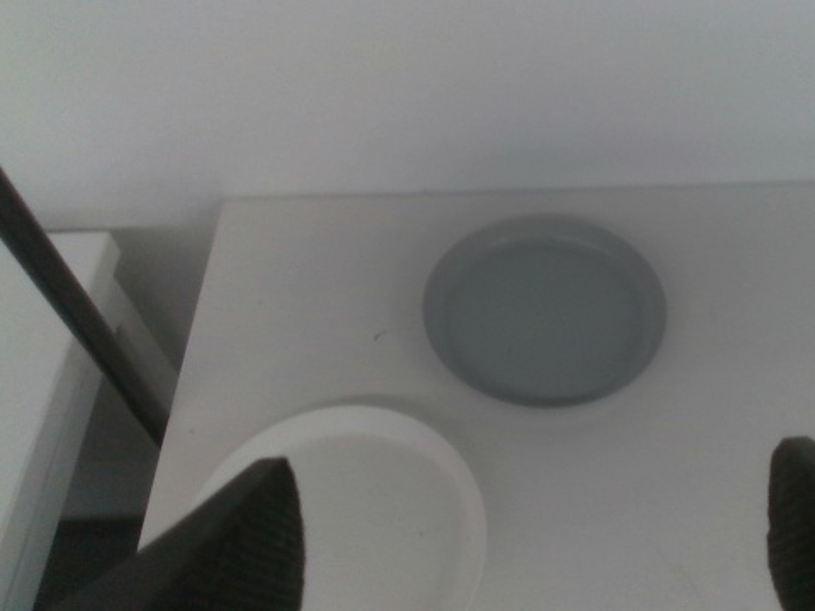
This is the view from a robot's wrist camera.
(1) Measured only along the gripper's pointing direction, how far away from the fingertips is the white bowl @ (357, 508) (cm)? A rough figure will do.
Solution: 32 centimeters
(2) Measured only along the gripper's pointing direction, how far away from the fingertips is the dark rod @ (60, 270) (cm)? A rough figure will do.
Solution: 31 centimeters
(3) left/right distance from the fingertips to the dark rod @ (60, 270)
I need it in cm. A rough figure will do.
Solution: left 26 centimeters
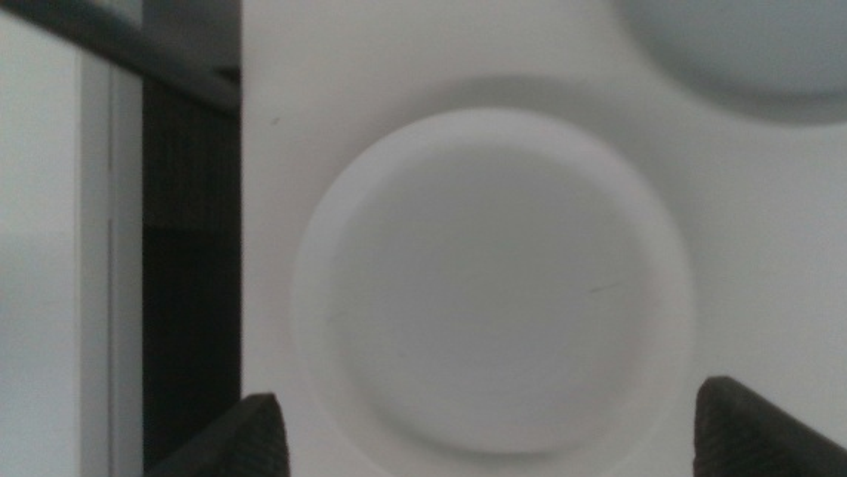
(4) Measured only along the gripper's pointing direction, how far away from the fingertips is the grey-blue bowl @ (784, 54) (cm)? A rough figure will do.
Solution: 24 centimeters
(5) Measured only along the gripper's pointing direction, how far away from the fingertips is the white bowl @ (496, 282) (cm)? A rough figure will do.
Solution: 21 centimeters
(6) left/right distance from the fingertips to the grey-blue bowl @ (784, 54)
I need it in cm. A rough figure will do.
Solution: right 15 centimeters
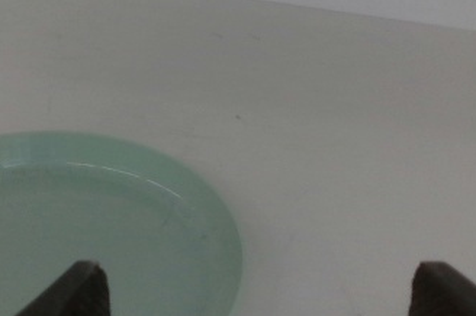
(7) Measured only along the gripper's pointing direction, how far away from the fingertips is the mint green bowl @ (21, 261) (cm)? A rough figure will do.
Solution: 17 centimeters
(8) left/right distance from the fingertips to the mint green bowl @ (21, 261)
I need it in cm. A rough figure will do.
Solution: left 11 centimeters
